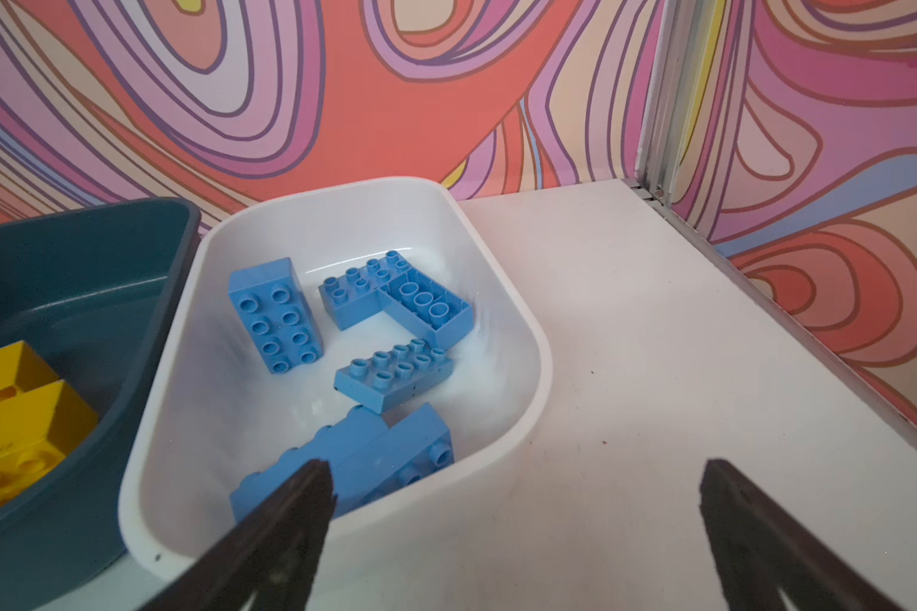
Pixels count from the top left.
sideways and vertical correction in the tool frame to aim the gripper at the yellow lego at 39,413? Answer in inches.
Aligning the claw with the yellow lego at 39,413 in the gripper's frame takes 8.9 inches to the left and 2.5 inches down.
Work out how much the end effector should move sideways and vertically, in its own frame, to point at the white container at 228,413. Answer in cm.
You'd move 14.4 centimeters to the left and 7.3 centimeters down.
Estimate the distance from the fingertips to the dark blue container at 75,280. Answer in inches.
15.2 inches in a straight line.
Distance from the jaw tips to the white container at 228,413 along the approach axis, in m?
Something like 0.089 meters.
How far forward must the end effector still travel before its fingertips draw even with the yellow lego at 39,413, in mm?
The yellow lego at 39,413 is 80 millimeters ahead.
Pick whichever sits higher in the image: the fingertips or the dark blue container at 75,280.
The dark blue container at 75,280 is higher in the image.
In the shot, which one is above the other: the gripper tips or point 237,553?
In the shot, the gripper tips are above point 237,553.
